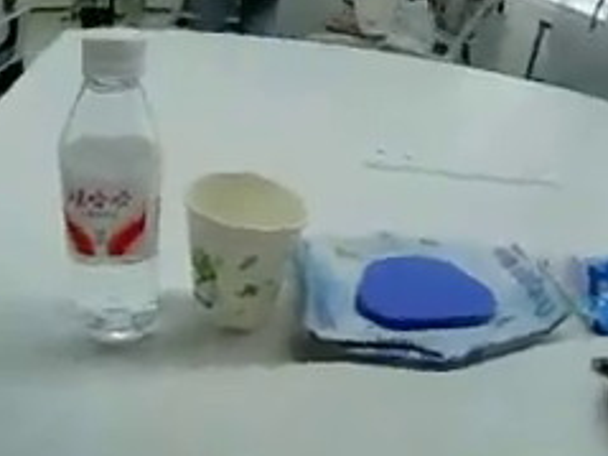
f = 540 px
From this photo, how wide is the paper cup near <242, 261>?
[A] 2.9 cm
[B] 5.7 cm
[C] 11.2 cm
[B] 5.7 cm
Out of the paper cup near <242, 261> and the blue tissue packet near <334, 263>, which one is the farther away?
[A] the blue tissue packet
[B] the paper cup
[A] the blue tissue packet
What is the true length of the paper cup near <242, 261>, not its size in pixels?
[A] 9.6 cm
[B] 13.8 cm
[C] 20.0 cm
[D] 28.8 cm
[A] 9.6 cm
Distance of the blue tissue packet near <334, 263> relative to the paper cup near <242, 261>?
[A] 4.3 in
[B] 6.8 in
[A] 4.3 in
